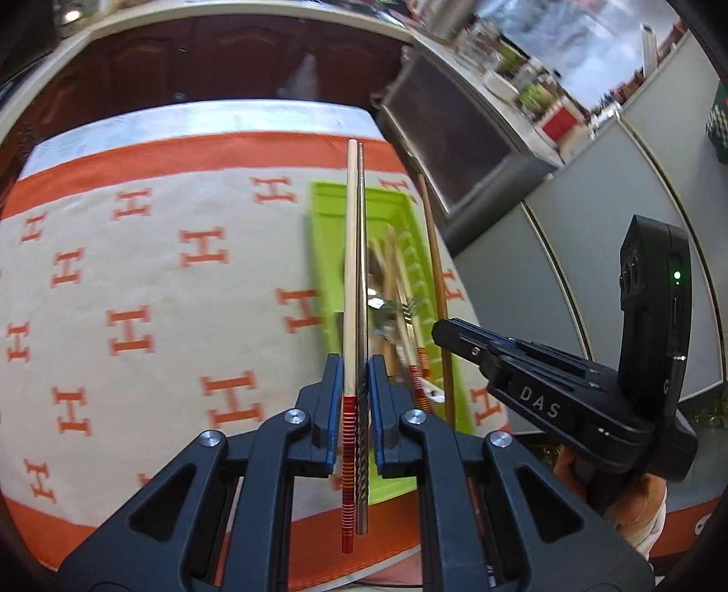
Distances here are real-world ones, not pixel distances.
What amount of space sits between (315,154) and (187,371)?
316 millimetres

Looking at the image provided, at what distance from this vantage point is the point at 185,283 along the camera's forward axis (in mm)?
232

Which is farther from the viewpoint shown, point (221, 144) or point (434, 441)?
point (221, 144)

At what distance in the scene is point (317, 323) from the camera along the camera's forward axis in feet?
0.872

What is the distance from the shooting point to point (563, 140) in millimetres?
545

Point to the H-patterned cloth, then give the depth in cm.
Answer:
[137,273], 21.4 cm

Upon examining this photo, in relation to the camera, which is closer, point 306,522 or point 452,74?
point 306,522

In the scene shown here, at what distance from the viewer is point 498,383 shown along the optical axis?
10.7 cm

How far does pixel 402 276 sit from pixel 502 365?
8.39 inches

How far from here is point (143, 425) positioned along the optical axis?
167 millimetres

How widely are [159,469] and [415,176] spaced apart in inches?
36.80

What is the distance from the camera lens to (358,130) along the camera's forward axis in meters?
0.427

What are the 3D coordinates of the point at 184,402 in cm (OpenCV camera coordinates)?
(-14.7, 9.8, 19.1)

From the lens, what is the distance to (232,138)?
1.055 feet

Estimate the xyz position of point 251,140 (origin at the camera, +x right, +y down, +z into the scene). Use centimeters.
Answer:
(-14.6, -20.3, 33.1)

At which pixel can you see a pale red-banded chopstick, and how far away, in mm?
[351,273], 133 mm

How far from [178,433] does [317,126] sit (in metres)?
0.448

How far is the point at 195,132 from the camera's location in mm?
309

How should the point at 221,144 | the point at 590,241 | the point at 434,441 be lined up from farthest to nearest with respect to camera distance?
the point at 590,241, the point at 221,144, the point at 434,441
